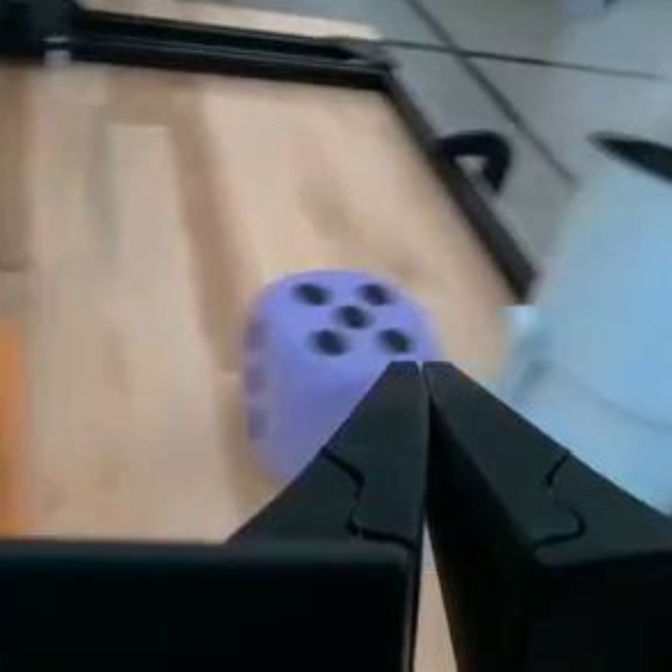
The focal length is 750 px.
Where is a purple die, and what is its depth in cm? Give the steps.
Location: (337, 325)
Edge pixels: (247, 409), (392, 287)
Apparent size = √((392 - 247)² + (409 - 287)²) = 189 px
Real size ≈ 9.4 cm
Distance = focal length · real size / apparent size = 750 · 9.4 / 189 = 37.3 cm
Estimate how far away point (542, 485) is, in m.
0.067
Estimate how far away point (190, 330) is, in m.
0.435
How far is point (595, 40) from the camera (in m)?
3.954
